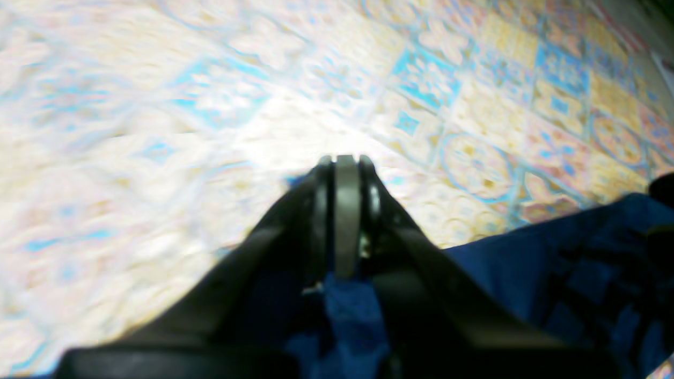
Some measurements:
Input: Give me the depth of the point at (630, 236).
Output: I'd estimate 30.4 cm.
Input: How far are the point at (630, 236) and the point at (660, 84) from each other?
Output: Approximately 44.1 cm.
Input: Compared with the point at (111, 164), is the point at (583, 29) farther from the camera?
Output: yes
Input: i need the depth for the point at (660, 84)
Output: Its depth is about 52.4 cm.
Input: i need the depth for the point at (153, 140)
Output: I'd say 25.1 cm.
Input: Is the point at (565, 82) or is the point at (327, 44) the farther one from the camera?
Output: That would be the point at (565, 82).
